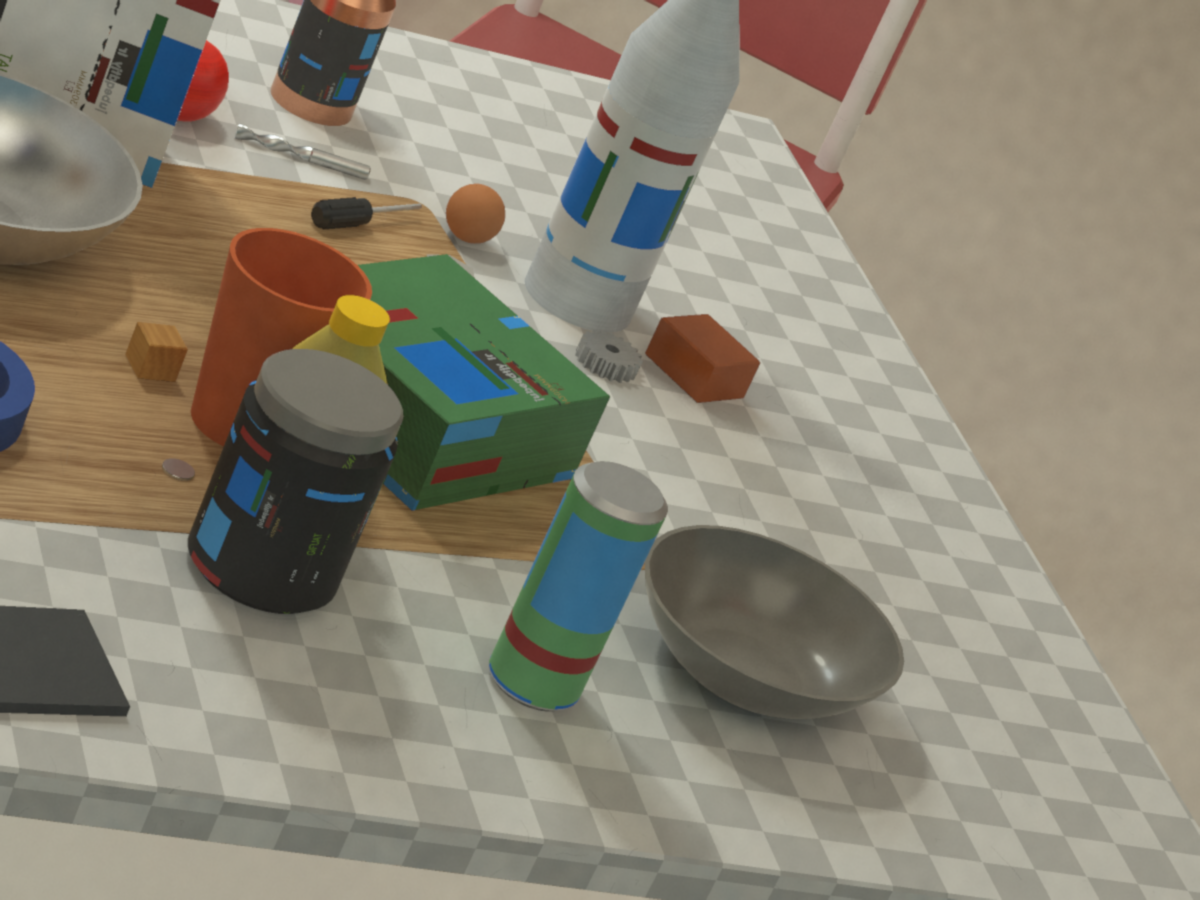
the can at x=577, y=585 depth (metres) = 1.75
deeper object, the box at x=474, y=389 vs pixel x=872, y=378 = pixel x=872, y=378
depth at the ball at x=475, y=213 (metres) = 2.20
